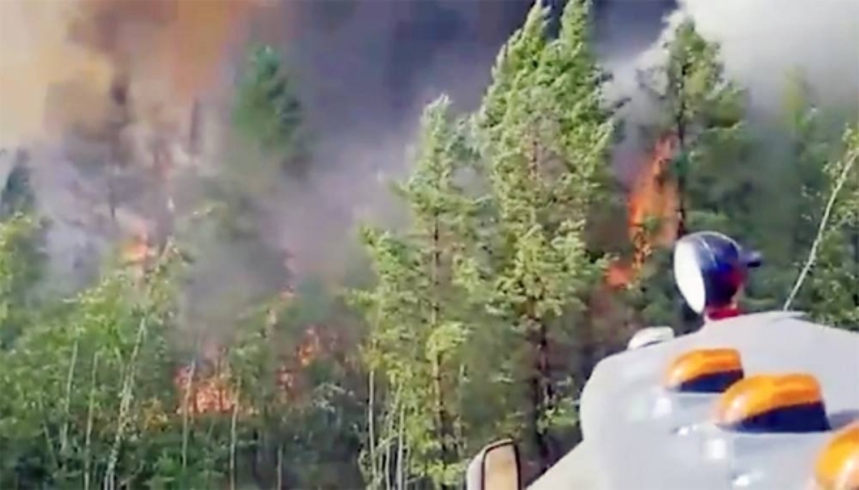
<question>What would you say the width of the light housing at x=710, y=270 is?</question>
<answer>0.19 meters</answer>
